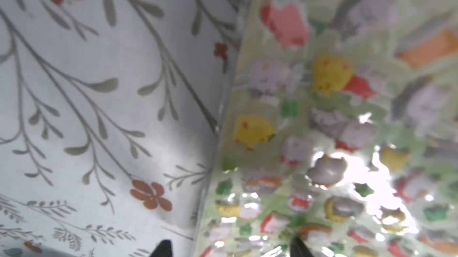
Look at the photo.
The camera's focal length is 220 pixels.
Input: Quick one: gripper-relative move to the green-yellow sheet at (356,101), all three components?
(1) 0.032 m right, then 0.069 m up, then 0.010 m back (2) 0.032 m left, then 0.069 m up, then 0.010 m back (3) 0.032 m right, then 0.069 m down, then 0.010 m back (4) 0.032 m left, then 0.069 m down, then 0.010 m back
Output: 1
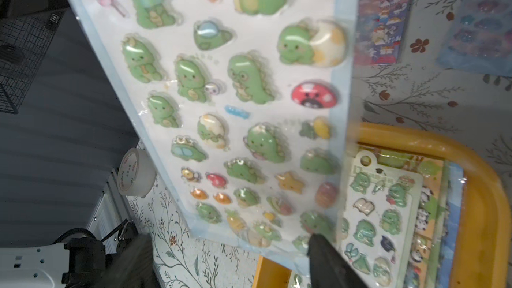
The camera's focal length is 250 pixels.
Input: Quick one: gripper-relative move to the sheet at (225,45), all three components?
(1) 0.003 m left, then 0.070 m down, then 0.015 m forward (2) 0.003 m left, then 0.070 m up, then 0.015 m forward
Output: 2
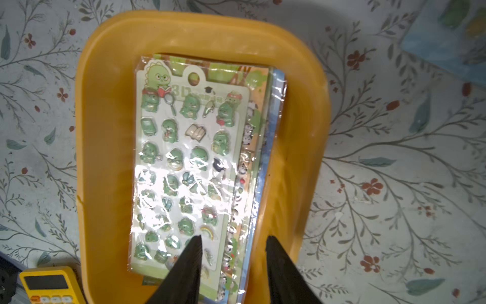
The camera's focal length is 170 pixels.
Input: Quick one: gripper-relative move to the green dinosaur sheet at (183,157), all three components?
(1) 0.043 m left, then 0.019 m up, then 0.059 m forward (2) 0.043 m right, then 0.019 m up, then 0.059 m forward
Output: 1
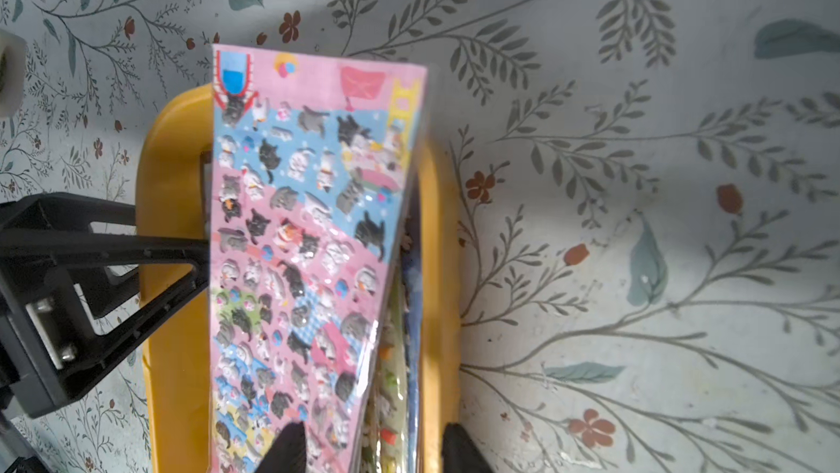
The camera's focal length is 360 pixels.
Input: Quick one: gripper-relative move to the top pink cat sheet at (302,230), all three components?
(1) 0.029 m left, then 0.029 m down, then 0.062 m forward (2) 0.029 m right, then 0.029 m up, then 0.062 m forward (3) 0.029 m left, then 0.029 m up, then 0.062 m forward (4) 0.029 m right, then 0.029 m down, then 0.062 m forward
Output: 3
